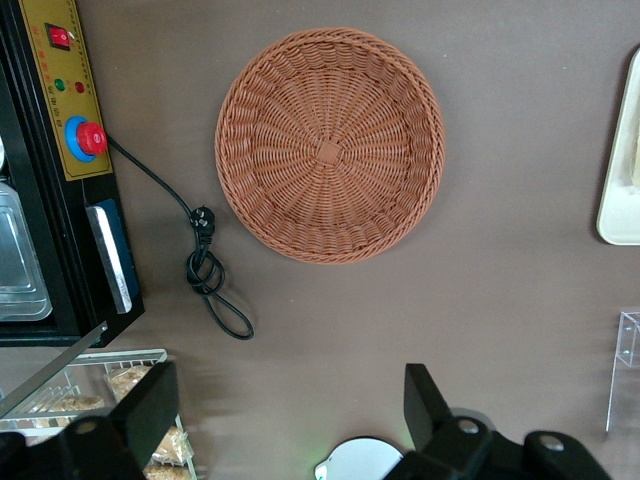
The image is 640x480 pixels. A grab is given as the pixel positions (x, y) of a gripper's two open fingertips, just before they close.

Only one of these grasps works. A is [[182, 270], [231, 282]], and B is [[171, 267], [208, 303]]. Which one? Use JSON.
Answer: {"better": "A", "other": "slips"}

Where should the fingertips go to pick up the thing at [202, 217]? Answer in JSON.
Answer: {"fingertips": [[187, 250], [231, 285]]}

